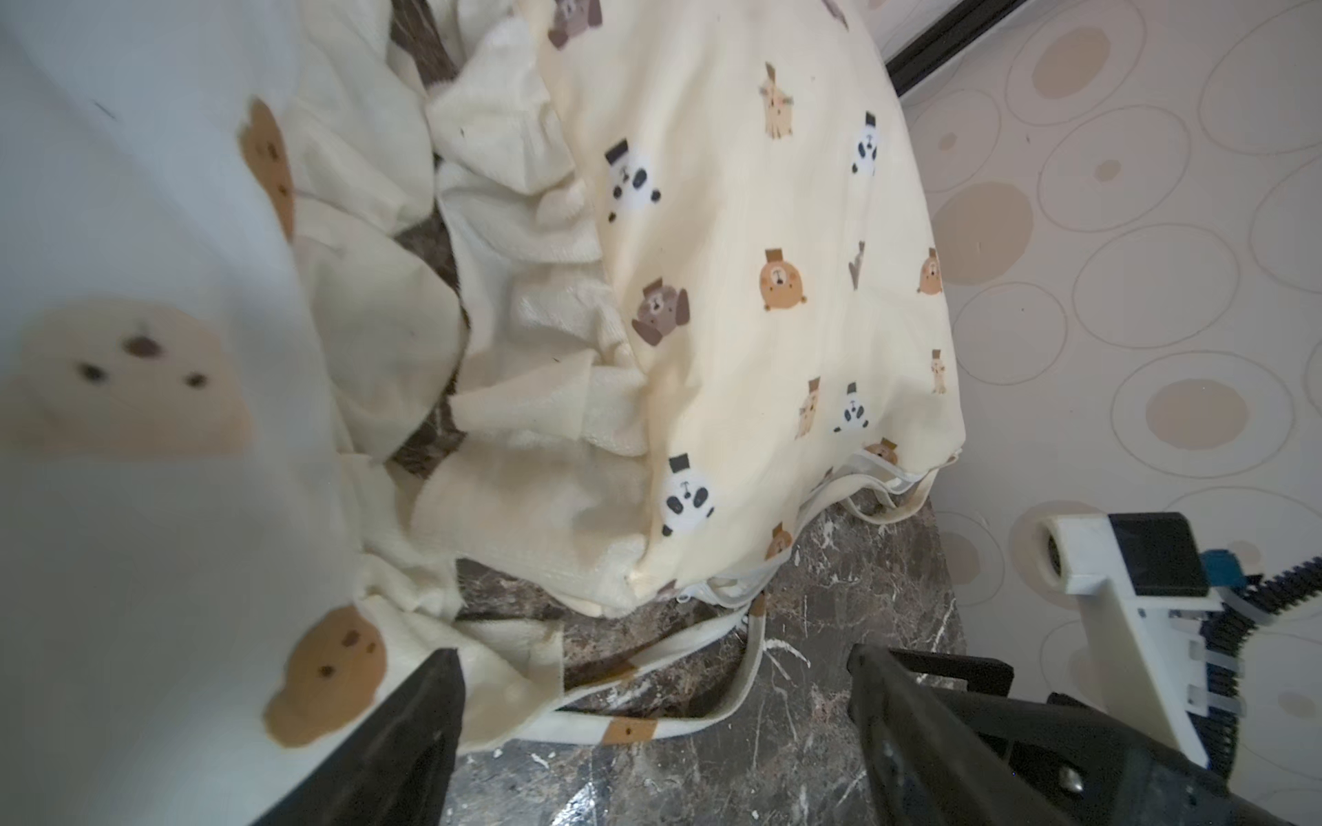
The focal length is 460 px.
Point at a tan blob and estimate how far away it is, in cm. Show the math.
Pixel: (1195, 408)
Edge pixels: (1197, 378), (1197, 449)
Size in pixels = 449 - 378 = 71 px
True size: about 5.8 cm
Distance = focal length * true size / size in pixels = 460 * 5.8 / 71 = 37.6 cm
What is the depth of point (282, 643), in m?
0.115
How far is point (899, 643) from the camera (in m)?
0.408
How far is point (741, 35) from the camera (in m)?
0.220
